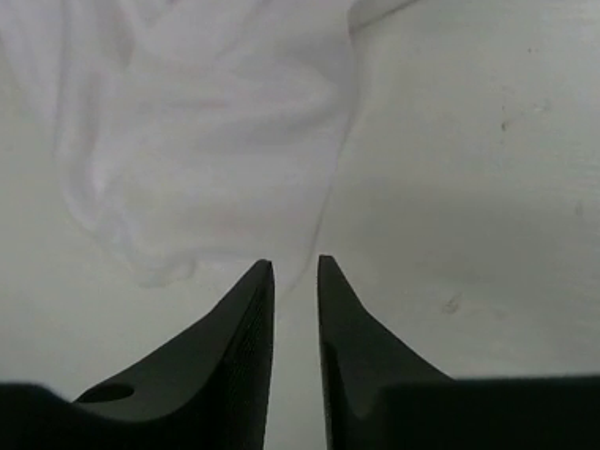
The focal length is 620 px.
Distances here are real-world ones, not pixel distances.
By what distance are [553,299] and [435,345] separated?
0.041 meters

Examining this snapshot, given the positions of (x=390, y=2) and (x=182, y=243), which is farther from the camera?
(x=182, y=243)

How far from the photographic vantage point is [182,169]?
237 mm

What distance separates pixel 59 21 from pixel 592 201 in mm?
211

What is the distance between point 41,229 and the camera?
272mm

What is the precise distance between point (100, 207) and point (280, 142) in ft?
0.285

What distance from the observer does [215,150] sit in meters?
0.230

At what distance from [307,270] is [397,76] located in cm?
7.4

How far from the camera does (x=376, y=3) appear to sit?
0.196 metres

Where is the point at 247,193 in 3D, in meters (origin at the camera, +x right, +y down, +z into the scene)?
(-0.019, -0.012, 0.228)

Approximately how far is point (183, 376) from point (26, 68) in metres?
0.222

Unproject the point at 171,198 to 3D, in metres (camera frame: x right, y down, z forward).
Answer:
(-0.050, -0.011, 0.241)

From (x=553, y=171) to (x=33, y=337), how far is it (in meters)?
0.230

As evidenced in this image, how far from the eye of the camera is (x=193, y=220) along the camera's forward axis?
0.239 metres

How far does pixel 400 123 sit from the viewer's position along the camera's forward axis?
0.656 feet

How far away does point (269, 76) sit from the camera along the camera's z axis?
0.216 meters

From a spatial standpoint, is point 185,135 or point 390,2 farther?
point 185,135

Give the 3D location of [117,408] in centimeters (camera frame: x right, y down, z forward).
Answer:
(-2.0, 2.0, 7.0)

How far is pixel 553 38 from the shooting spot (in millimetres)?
177

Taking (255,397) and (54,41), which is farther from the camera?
(54,41)

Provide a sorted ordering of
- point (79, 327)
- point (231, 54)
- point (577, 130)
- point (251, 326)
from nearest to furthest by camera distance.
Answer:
point (251, 326)
point (577, 130)
point (231, 54)
point (79, 327)

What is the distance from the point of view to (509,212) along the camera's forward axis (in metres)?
0.191

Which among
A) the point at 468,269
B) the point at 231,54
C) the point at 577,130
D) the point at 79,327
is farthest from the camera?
the point at 79,327
